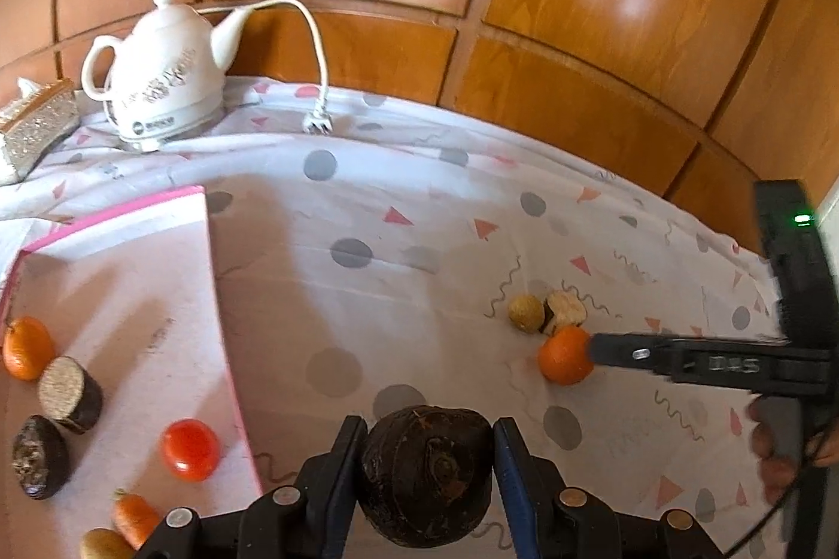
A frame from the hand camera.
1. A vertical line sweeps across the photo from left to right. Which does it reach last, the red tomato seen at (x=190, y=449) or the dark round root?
The dark round root
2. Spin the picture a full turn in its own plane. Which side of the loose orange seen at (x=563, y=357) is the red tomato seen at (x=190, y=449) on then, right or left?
Left
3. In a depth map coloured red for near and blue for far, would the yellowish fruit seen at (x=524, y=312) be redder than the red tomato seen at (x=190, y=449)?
No
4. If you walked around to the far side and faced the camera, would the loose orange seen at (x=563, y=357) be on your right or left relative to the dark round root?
Left
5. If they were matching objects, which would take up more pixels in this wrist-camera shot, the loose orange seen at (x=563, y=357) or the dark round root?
The dark round root
